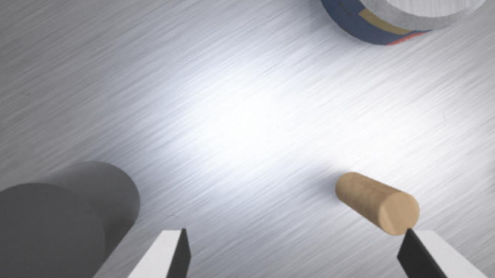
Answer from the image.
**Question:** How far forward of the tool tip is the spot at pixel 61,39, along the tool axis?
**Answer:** 6.7 cm

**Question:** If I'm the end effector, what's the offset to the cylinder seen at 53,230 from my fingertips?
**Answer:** 8.9 cm to the left, then 0.6 cm up, then 0.1 cm back

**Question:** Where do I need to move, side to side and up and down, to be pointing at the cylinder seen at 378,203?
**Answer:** 4.0 cm to the right, then 0.2 cm up

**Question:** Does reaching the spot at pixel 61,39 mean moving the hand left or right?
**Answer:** left

